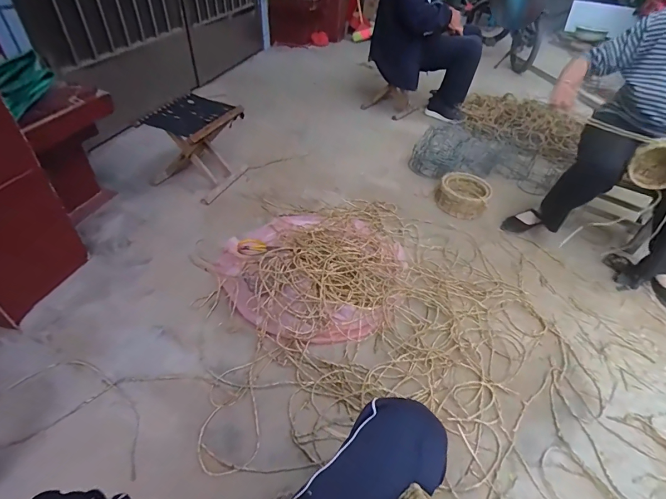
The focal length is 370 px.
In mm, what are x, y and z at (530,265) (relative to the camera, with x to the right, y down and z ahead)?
(767, 64, 1422)

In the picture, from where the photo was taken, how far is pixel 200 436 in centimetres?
87.6

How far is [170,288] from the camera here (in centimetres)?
116.8

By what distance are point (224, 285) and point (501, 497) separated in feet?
3.03

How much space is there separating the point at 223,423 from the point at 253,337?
0.25m

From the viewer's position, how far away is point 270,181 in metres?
1.63

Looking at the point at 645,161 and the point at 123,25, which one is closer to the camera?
the point at 645,161

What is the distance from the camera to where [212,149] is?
64.20 inches

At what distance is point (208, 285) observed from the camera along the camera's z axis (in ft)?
3.89

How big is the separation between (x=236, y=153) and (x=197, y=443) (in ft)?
4.11

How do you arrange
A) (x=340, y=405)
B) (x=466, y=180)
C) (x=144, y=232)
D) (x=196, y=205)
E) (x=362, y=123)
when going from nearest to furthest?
(x=340, y=405)
(x=144, y=232)
(x=196, y=205)
(x=466, y=180)
(x=362, y=123)

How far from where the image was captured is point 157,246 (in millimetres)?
1306

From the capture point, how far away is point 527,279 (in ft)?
4.47

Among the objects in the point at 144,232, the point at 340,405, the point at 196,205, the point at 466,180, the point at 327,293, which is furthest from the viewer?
the point at 466,180

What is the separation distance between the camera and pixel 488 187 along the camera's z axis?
1.68 metres

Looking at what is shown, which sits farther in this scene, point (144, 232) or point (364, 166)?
point (364, 166)

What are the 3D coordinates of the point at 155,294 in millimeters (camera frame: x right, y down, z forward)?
(-556, 140, 1145)

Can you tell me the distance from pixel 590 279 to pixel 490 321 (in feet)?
1.69

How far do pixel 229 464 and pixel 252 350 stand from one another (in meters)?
0.29

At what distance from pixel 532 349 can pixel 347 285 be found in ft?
1.98

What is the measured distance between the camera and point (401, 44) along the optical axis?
213.8 centimetres

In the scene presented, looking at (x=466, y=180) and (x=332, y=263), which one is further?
(x=466, y=180)

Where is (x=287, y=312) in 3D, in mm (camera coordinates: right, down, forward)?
(-133, 182, 1057)
